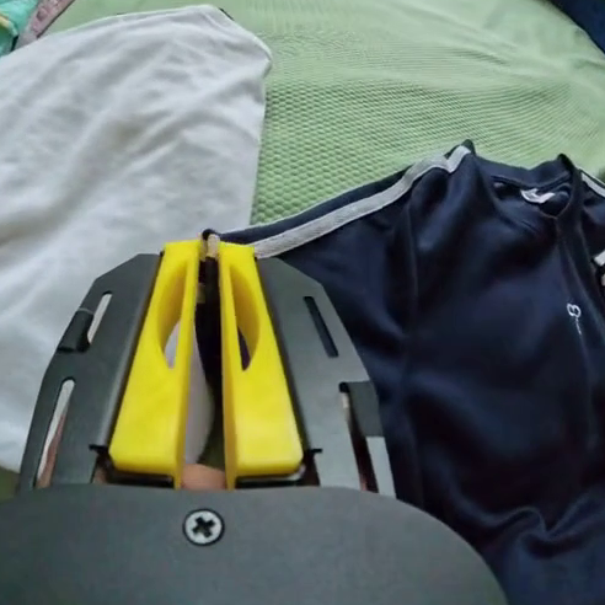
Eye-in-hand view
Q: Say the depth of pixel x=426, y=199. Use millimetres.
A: 274 millimetres.
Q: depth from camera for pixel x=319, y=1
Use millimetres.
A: 438 millimetres.
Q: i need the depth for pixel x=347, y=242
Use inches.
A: 10.3 inches.
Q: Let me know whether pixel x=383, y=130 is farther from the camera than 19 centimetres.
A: Yes.
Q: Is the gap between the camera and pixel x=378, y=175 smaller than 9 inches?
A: No.
